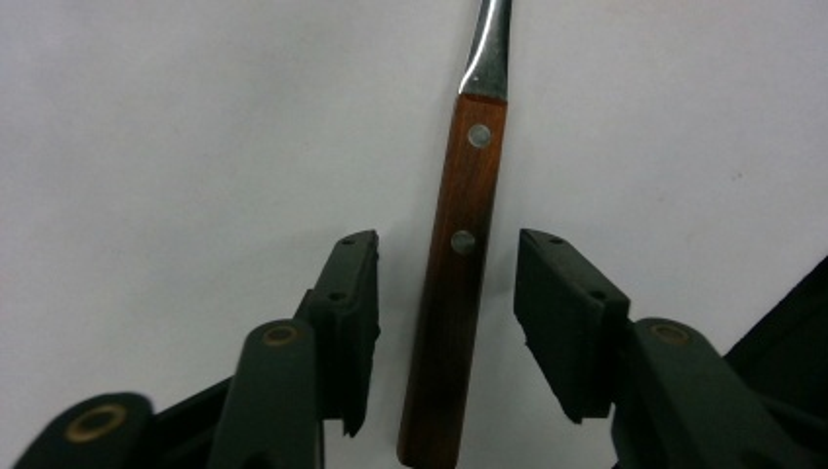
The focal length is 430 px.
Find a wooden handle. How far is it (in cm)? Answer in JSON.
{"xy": [446, 327], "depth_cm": 9.6}
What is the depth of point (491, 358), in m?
0.120
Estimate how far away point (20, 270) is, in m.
0.114
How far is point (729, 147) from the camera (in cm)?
11.9
